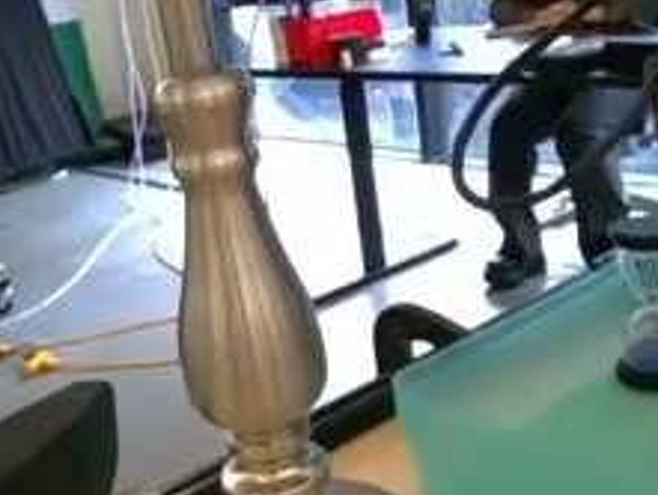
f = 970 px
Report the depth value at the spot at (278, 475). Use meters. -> 0.399
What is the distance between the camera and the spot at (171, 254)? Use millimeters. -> 3884
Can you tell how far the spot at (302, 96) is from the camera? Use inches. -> 175.4
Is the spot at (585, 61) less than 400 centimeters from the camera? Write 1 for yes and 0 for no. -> 1
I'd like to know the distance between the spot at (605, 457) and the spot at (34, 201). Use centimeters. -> 477.3
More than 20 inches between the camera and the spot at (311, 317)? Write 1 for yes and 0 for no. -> 0
